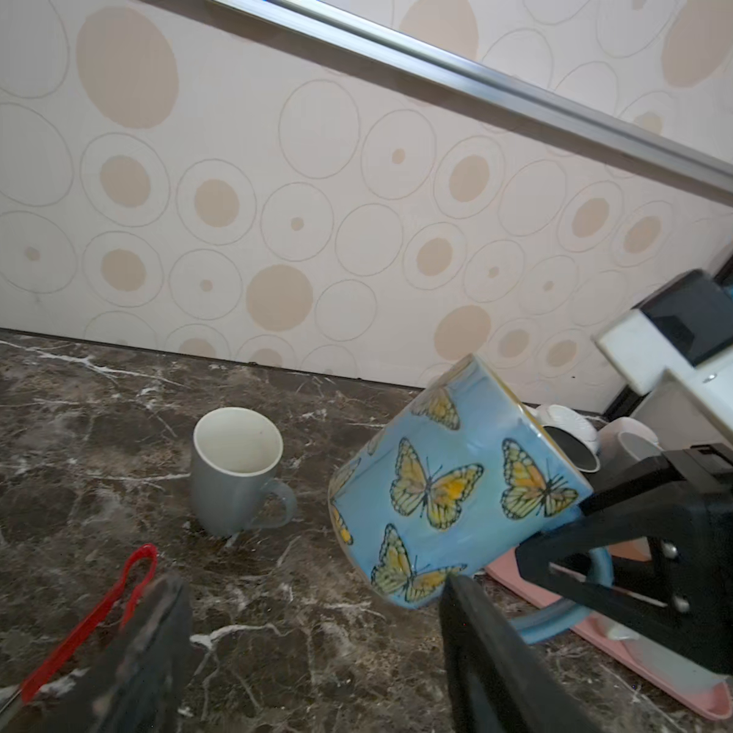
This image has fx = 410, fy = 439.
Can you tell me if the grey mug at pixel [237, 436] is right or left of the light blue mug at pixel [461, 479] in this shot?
Left
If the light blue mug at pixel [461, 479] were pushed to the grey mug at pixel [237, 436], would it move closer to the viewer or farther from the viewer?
Farther
